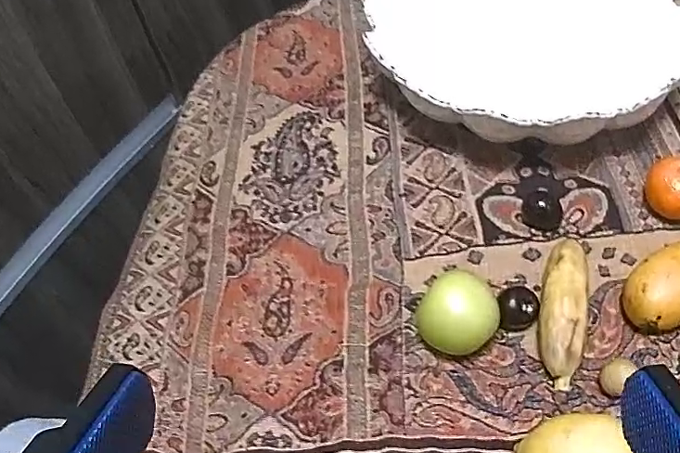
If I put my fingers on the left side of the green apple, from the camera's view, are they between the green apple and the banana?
no
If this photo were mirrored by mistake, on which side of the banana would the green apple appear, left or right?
right
